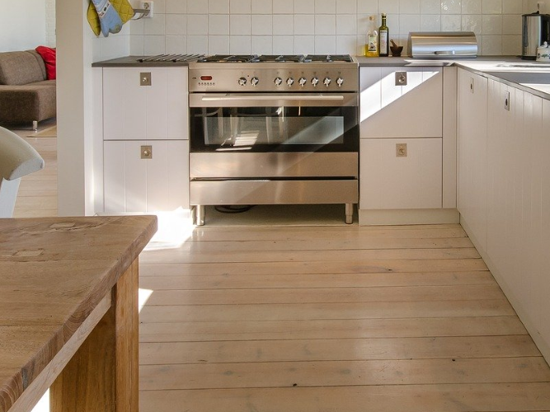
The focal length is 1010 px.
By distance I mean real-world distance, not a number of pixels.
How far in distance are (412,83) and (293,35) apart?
0.85m

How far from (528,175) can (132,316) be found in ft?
5.73

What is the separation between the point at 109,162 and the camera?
4672 mm

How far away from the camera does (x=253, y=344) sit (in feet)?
9.55

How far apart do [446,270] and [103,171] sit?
1739 millimetres

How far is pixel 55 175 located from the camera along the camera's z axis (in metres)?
6.63

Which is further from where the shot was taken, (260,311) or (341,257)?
(341,257)

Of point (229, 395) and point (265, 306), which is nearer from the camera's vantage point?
point (229, 395)

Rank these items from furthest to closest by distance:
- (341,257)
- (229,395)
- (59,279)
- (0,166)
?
1. (341,257)
2. (229,395)
3. (0,166)
4. (59,279)

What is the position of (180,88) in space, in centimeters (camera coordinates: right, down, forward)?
(-42, -53, 459)

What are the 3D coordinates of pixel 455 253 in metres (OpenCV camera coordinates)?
(0.74, 0.19, 4.09)

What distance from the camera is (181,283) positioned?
12.1ft

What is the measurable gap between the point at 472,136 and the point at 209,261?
1172 millimetres

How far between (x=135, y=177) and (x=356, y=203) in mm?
1035

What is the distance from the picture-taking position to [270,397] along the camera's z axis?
248 cm

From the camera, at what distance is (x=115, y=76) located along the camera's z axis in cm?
458

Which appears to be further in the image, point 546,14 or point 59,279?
point 546,14

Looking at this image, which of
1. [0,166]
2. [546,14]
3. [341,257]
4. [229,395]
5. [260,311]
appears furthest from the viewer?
[546,14]

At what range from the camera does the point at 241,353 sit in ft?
9.29

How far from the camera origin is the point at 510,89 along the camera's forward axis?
123 inches

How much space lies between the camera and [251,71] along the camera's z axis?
4.57 m

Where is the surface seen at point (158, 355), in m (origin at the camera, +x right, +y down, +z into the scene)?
(-0.32, 0.42, 2.83)

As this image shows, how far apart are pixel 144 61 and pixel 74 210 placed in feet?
2.45
